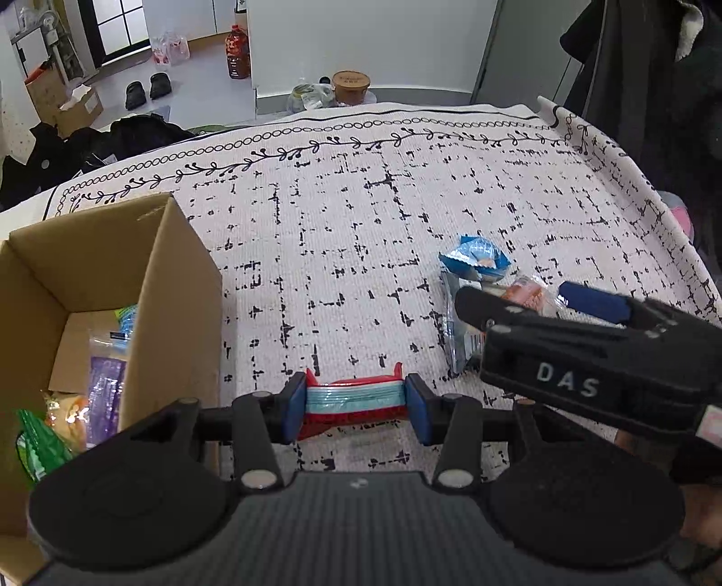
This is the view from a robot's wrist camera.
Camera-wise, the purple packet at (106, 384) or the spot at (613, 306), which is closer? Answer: It's the purple packet at (106, 384).
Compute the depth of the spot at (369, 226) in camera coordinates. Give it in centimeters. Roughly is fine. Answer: Looks like 26cm.
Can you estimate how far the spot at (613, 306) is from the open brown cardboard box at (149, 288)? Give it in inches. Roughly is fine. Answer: Somewhere around 9in.
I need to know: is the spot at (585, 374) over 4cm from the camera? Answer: yes
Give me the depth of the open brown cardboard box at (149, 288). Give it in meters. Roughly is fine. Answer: About 0.12m.
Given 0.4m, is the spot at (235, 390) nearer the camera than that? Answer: yes
